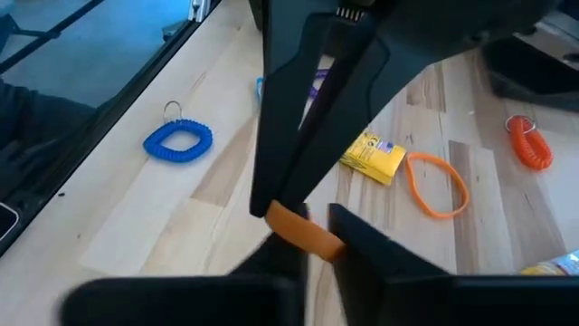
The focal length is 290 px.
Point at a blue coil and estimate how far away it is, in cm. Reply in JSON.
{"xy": [177, 157], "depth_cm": 25.0}
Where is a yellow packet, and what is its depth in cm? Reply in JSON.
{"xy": [373, 155], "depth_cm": 25.6}
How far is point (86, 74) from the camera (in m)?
1.494
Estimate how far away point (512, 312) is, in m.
0.037
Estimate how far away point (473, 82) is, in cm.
35.0
